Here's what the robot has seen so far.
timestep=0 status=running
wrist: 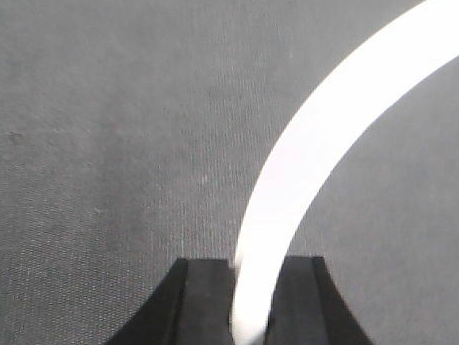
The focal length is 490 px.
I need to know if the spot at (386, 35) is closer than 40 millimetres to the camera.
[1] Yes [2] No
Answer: [2] No
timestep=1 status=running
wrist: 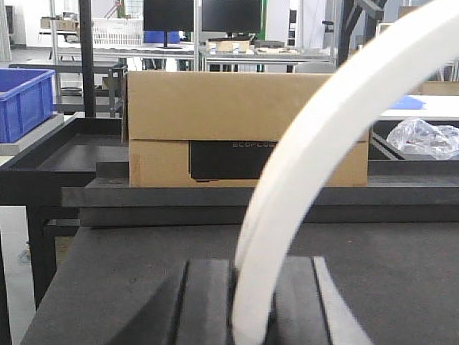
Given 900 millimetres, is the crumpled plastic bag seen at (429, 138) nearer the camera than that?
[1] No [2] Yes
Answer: [1] No
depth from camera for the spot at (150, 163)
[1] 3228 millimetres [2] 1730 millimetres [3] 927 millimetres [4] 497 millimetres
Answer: [3] 927 millimetres
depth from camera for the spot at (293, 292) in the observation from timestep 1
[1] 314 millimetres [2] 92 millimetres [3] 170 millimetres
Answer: [2] 92 millimetres
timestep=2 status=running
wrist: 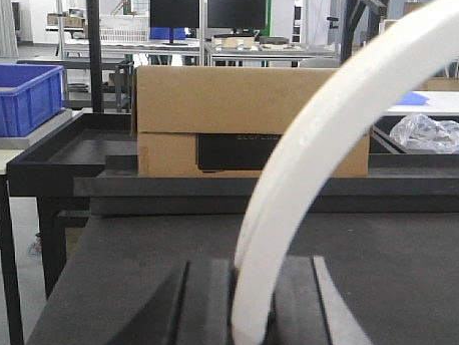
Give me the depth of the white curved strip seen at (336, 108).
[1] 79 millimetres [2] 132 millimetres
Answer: [1] 79 millimetres
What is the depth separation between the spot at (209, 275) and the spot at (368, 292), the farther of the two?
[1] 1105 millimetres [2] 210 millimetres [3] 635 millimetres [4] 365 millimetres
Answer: [3] 635 millimetres
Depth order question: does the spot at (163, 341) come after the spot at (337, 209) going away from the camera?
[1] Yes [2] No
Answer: [2] No
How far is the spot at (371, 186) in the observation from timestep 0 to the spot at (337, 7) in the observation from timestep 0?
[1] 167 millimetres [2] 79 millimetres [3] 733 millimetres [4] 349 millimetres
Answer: [1] 167 millimetres
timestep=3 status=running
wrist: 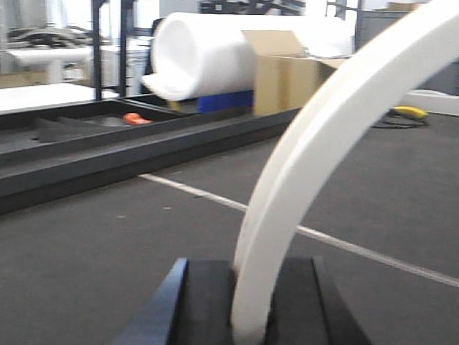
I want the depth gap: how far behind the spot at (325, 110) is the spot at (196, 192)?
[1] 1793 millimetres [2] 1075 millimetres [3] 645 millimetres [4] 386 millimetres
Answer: [2] 1075 millimetres
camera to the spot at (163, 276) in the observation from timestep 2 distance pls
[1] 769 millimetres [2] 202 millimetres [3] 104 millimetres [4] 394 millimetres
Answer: [1] 769 millimetres
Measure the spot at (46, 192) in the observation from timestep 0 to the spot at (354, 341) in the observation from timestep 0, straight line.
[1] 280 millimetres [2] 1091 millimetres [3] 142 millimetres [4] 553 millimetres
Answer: [1] 280 millimetres
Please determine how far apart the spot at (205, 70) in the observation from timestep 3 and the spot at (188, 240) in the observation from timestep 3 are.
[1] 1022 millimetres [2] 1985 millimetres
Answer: [1] 1022 millimetres
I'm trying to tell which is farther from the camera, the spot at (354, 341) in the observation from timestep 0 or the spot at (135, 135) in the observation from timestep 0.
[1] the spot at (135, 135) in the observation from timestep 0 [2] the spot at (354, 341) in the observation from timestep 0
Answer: [1] the spot at (135, 135) in the observation from timestep 0
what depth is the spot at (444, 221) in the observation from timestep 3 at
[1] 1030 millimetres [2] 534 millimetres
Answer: [1] 1030 millimetres
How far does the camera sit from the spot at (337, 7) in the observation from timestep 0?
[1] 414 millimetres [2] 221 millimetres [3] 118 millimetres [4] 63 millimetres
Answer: [1] 414 millimetres
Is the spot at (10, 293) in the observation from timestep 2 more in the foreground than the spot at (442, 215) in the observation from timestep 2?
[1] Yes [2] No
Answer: [2] No
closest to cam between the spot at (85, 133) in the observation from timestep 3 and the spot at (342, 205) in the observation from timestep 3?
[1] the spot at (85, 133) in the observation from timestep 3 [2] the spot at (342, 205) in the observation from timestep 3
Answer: [2] the spot at (342, 205) in the observation from timestep 3
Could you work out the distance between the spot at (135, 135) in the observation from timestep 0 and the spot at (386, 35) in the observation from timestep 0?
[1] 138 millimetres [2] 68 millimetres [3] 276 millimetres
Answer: [3] 276 millimetres
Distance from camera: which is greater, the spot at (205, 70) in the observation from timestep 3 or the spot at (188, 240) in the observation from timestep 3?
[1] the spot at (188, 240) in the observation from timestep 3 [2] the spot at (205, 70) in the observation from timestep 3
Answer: [2] the spot at (205, 70) in the observation from timestep 3
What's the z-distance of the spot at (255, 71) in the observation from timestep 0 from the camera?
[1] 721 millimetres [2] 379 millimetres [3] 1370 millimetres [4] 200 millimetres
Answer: [2] 379 millimetres
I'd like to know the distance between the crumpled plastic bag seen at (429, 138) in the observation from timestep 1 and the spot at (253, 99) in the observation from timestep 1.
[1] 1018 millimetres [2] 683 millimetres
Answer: [1] 1018 millimetres
